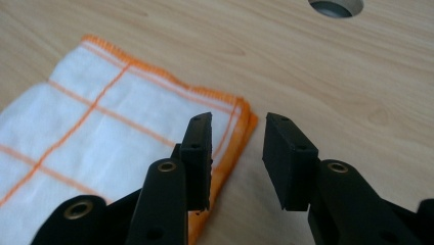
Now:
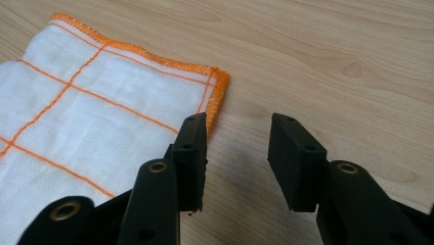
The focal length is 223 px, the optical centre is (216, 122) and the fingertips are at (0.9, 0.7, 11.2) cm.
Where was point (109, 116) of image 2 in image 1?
[136, 141]
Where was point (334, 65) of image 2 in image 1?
[360, 111]
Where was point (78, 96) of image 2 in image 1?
[103, 118]
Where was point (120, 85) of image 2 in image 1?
[145, 109]
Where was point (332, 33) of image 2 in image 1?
[357, 75]
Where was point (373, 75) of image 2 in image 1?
[399, 123]
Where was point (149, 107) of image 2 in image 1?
[175, 135]
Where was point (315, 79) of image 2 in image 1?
[341, 124]
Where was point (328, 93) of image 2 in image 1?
[353, 141]
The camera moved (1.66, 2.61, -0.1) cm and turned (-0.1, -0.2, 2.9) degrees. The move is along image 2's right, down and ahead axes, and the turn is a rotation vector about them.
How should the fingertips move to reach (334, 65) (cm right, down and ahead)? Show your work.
Same point in image 1: (360, 111)
Lens distortion: small
Without the rotation = (360, 111) rotated by (0.1, 0.2, -2.9) degrees = (360, 103)
Shift in y = 103 - 65 = 38 px
Pixels from centre = 103 - 122 = -19 px
Depth = (focal length × move down - pixels from centre × move ahead) / shift = (223 × 2.61 - (-19) × (-0.1)) / 38 = (582.03 - 1.9) / 38 = 580.13 / 38 = 15.3 cm
Right of the camera = (x - centre x) × depth / focal length = (334 - 216) × 15.3 / 223 = 8.1 cm
Down from the camera = (y - centre y) × depth / focal length = (65 - 122) × 15.3 / 223 = -3.9 cm
Offset = (right, down, depth) - fingertips = (8.1, -3.9, 15.3) - (0.9, 0.7, 11.2) = (7.2, -4.6, 4.1) cm
If I closed now, would that point be between the fingertips? no
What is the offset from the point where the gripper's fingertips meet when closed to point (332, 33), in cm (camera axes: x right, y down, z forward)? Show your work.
Same point in image 1: (357, 75)
Lens distortion: small
Without the rotation = (357, 75) rotated by (0.1, 0.2, -2.9) degrees = (356, 67)
Shift in y = 67 - 33 = 34 px
Pixels from centre = 67 - 122 = -55 px
Depth = (focal length × move down - pixels from centre × move ahead) / shift = (223 × 2.61 - (-55) × (-0.1)) / 34 = (582.03 - 5.5) / 34 = 576.53 / 34 = 17.0 cm
Right of the camera = (x - centre x) × depth / focal length = (332 - 216) × 17.0 / 223 = 8.8 cm
Down from the camera = (y - centre y) × depth / focal length = (33 - 122) × 17.0 / 223 = -6.8 cm
Offset = (right, down, depth) - fingertips = (8.8, -6.8, 17.0) - (0.9, 0.7, 11.2) = (7.9, -7.5, 5.8) cm
If I closed now, would that point be between the fingertips? no
